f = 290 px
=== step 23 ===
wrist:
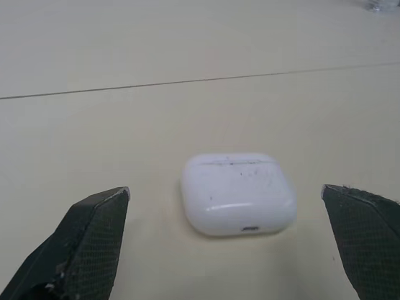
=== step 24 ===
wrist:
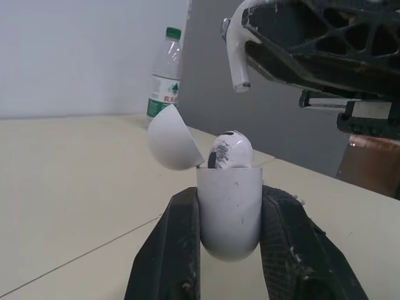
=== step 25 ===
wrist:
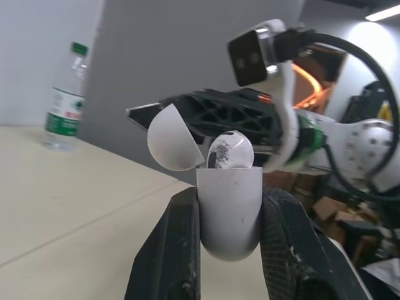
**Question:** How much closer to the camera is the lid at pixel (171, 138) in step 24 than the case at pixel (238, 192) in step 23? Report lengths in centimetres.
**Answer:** 4.1

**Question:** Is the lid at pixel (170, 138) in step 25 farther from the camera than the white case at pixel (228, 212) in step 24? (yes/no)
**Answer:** yes

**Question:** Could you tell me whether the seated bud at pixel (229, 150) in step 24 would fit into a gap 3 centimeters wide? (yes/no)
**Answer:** yes

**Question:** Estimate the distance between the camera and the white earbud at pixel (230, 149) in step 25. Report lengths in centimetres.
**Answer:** 8.5

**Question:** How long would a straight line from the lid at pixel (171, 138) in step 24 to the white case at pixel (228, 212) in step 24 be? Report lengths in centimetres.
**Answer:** 3.0

